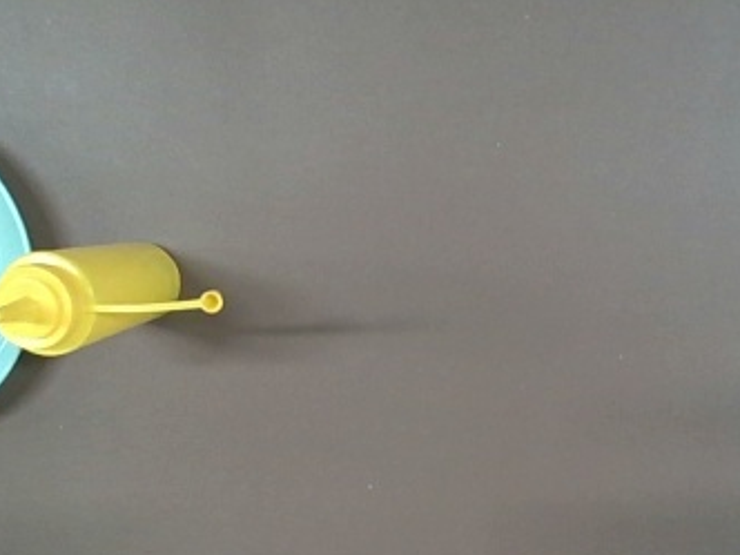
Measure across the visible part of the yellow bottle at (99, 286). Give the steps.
Real span ≈ 4.3 cm
Edges: (89, 248), (113, 334)
Apparent span = √((113 - 89)² + (334 - 248)²) = 89 px
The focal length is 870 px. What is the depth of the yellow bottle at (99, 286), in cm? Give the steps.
Distance from the camera = focal length · real span / apparent span = 870 · 4.3 / 89 = 42.0 cm
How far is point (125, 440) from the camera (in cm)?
54.8
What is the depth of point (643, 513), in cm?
54.7
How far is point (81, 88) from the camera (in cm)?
50.8
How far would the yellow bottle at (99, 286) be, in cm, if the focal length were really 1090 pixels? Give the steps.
Distance from the camera = focal length · real span / apparent span = 1090 · 4.3 / 89 = 52.7 cm
